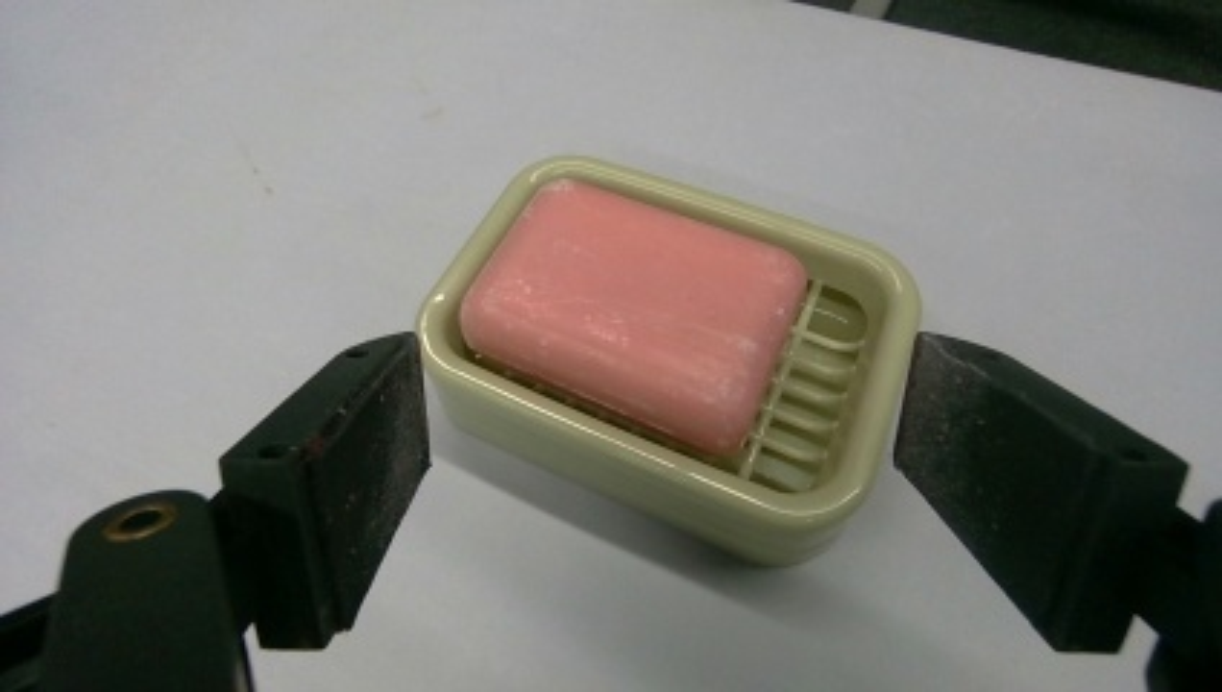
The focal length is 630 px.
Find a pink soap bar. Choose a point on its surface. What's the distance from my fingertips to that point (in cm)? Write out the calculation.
Where the fingertips would meet: at (659, 382), depth ≈ 11.2 cm
Pink soap bar: at (635, 318), depth ≈ 14.9 cm
Forward = object depth - fingertip depth = 14.9 - 11.2 = 3.7 cm
Right of the fingertips ≈ -0.3 cm
Down from the fingertips ≈ -1.3 cm
Distance = √(forward² + right² + down²) = √(3.7² + (-0.3)² + (-1.3)²) = 3.9 cm
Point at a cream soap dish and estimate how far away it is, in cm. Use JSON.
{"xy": [678, 482], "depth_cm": 14.4}
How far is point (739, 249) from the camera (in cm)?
15.5
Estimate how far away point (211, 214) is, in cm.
23.7
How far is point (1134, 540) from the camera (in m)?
0.07
